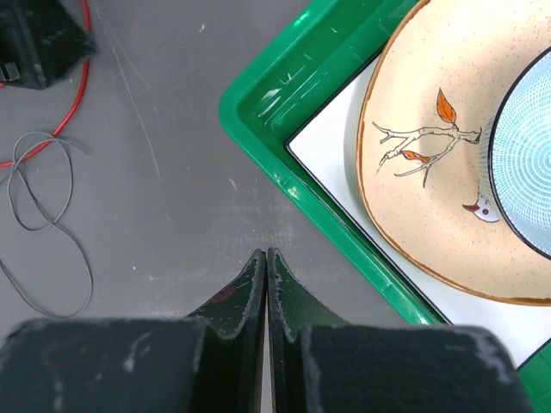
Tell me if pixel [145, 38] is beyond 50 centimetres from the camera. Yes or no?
no
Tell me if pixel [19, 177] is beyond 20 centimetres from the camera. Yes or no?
yes
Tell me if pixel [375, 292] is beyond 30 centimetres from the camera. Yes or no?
no
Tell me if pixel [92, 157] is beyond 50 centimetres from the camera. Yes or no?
no
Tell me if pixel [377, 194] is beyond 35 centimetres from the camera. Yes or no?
no
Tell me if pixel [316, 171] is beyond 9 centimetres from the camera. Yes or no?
yes
